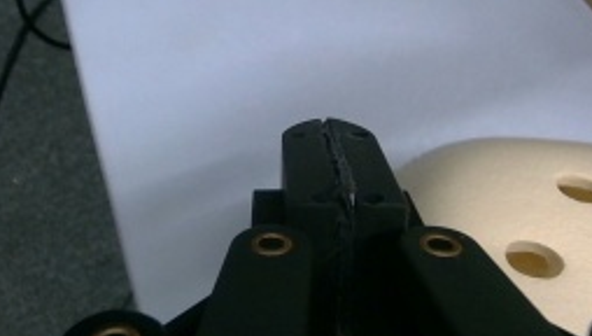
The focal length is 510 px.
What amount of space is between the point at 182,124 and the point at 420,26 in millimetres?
96

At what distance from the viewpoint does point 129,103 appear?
0.571 ft

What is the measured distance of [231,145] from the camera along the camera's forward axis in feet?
0.554

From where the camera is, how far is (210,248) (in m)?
0.156

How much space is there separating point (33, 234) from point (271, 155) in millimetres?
797

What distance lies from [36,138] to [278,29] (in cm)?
84.9

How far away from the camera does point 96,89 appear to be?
0.175 metres

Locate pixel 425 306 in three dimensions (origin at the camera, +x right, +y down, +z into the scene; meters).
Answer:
(0.016, 0.017, 0.065)

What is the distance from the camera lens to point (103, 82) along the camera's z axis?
6.95 inches

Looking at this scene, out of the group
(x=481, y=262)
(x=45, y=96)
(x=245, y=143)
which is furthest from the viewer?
(x=45, y=96)

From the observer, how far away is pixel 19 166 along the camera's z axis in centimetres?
87.7

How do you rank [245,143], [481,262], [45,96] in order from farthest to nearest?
[45,96], [245,143], [481,262]

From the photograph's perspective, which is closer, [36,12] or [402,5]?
[402,5]

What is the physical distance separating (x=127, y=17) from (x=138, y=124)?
0.154 ft

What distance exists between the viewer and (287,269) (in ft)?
0.223

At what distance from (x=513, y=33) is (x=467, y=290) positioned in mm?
153

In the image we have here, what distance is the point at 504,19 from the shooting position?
19.1 centimetres

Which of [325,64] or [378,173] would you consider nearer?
[378,173]

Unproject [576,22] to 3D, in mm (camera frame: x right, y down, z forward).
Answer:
(107, -56, 192)

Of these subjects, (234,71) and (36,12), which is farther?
(36,12)

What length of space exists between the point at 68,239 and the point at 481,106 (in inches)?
31.40

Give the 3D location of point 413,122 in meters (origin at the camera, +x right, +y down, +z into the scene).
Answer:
(0.040, -0.016, 0.174)

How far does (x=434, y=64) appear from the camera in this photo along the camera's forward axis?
0.183 metres
